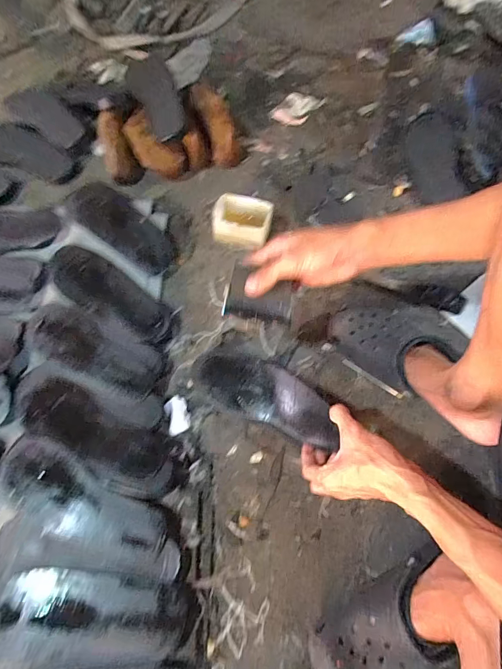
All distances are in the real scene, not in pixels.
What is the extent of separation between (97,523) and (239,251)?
1.605ft

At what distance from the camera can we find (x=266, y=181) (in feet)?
2.506

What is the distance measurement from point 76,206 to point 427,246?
0.610 m

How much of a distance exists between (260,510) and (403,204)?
2.000 ft

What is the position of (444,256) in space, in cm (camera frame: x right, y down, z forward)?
(21.2, -8.3, 41.3)

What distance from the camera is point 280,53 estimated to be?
0.916m

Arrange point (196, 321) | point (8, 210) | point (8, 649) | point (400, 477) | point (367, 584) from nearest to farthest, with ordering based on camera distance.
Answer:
point (400, 477)
point (8, 649)
point (367, 584)
point (196, 321)
point (8, 210)

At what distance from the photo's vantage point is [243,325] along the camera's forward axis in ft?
1.509

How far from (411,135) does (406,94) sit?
100mm

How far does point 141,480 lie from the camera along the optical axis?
19.14 inches

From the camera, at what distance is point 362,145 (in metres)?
0.769

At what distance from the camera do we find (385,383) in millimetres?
580

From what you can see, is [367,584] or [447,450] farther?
[447,450]

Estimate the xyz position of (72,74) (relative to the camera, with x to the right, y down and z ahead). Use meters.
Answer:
(-0.421, -0.607, 0.919)

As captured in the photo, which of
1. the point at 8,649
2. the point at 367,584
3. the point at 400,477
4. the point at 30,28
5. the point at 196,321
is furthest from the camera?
the point at 30,28

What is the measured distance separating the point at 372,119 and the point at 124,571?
2.977ft

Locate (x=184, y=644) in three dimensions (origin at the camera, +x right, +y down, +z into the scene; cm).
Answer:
(-8.0, 37.1, 42.0)

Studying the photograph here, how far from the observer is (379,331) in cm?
57.1

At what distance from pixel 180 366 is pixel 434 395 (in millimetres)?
378

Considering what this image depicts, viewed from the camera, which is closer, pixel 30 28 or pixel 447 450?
pixel 447 450

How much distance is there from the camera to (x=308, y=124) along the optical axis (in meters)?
0.829

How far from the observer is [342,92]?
86.8 centimetres
